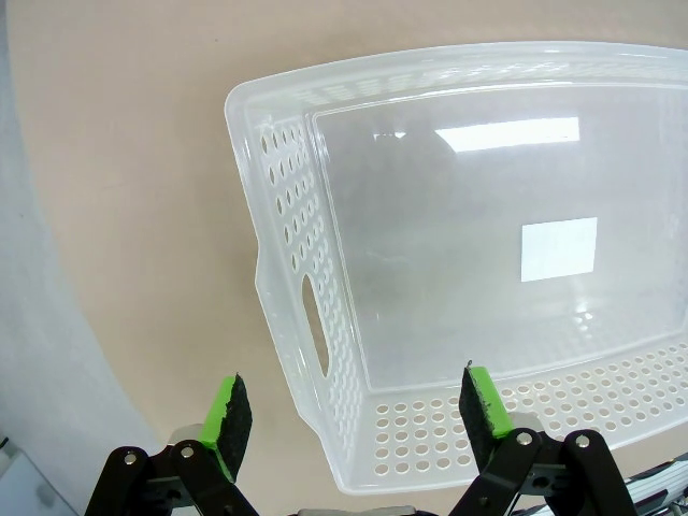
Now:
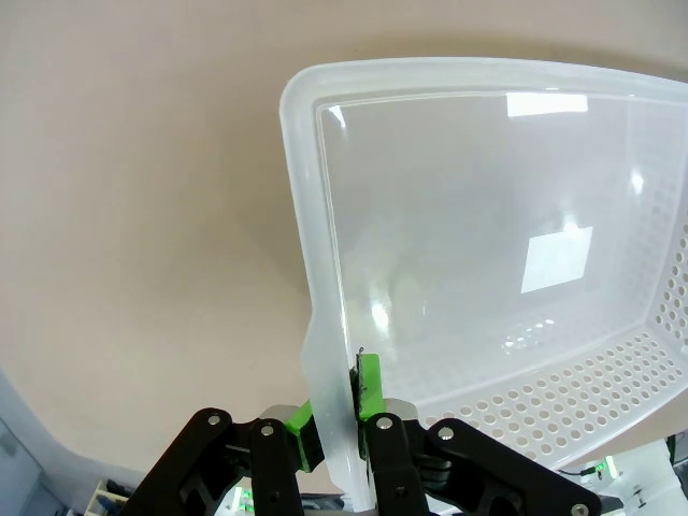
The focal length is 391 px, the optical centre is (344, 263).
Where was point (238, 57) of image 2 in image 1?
out of view
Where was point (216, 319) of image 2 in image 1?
[644, 253]
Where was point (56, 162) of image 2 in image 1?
[494, 28]
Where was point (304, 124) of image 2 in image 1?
moved
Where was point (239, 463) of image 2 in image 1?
on the gripper
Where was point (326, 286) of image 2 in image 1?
moved
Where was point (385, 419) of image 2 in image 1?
on the gripper
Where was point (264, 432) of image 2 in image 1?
on the gripper
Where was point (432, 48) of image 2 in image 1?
out of view
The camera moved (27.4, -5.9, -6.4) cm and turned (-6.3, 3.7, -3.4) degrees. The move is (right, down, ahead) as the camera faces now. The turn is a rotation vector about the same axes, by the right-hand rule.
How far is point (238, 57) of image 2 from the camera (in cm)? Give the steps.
Match in image 1: out of view, so can't triangulate
Depth ≈ 18.5 cm
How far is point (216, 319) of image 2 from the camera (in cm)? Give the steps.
Match in image 1: (644, 253)
Lens distortion: too large to triangulate
Depth ≈ 27.3 cm
